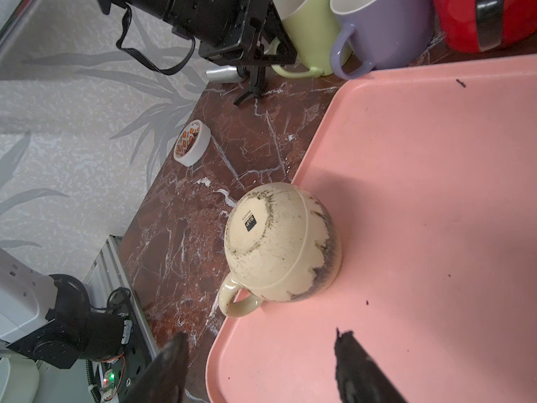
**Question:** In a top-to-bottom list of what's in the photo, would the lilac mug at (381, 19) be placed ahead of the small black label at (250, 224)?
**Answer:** yes

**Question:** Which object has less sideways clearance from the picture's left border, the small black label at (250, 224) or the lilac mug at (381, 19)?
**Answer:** the small black label

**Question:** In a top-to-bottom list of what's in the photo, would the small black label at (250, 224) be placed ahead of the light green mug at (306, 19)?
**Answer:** no

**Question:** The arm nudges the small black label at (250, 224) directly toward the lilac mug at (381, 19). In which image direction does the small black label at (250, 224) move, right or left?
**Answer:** right

